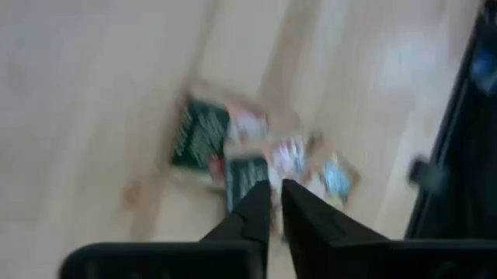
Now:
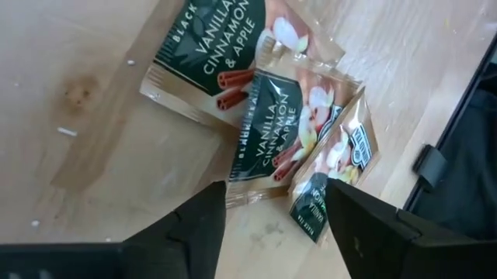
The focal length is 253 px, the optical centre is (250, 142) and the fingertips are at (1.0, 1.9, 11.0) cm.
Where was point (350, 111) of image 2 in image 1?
[317, 156]
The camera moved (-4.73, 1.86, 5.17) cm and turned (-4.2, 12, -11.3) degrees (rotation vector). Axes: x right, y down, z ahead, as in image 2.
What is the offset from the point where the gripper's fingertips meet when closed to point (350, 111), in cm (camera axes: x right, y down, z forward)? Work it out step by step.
Same point in image 1: (317, 156)
Lens distortion: small
With the camera's turn undone = (317, 156) rotated by (4.2, -12, 11.3) degrees = (261, 145)
Parallax in x = 261 - 350 = -89 px
Pixels from centre = 261 - 250 = 11 px
Depth = (focal length · move right - pixels from centre · move ahead) / parallax = (253 · (-4.73) - 11 · 5.17) / (-89) = (-1196.69 - 56.87) / (-89) = -1253.56 / (-89) = 14.1 cm
Right of the camera = (x - centre x) · depth / focal length = (350 - 250) · 14.1 / 253 = 5.6 cm
Down from the camera = (y - centre y) · depth / focal length = (111 - 142) · 14.1 / 253 = -1.7 cm
From the fingertips = (right, down, depth) - fingertips = (5.6, -1.7, 14.1) - (1.0, 1.9, 11.0) = (4.6, -3.6, 3.1) cm
Is that point where the fingertips would close? no
